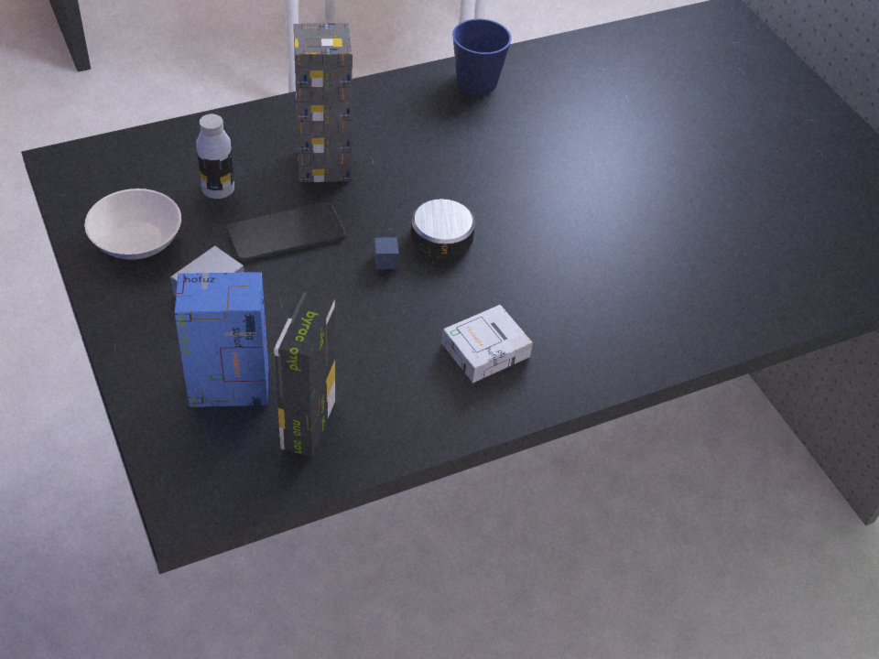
**So how far away from us is the bottle seen at column 214, row 158 in this picture? Measure in feet.**
5.2

**Point column 224, row 344 or point column 440, row 142, farther from camera?**
point column 440, row 142

**I want to know how far the box seen at column 222, row 338 is from the camera. Measure in feet.**
4.3

**Give me the range from the camera to point column 167, row 463. Measure in feet.**
4.4

**Which is closer to the camera if you compare point column 750, row 447 and point column 211, row 380?**
point column 211, row 380

